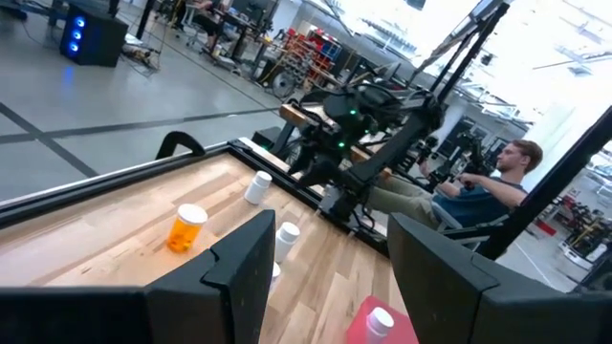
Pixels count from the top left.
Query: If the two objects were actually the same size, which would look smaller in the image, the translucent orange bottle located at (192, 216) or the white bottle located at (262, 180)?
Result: The white bottle.
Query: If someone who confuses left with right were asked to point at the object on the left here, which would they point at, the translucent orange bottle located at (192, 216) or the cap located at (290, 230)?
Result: The cap.
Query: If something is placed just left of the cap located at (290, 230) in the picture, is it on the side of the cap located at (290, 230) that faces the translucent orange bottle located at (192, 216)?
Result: Yes.
